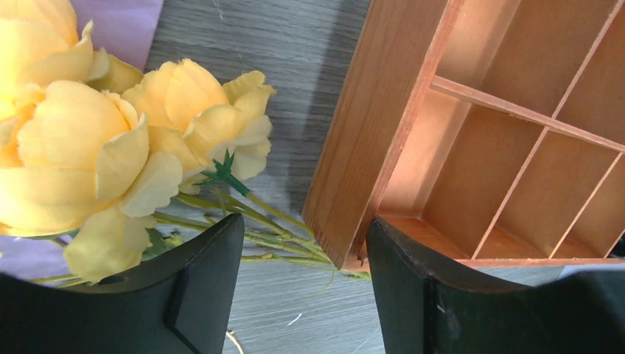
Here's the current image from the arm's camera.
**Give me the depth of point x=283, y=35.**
approx. 13.5 cm

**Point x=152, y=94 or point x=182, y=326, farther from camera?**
point x=152, y=94

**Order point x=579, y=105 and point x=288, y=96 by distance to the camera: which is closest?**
point x=288, y=96

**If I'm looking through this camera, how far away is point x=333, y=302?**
approx. 22.6 cm

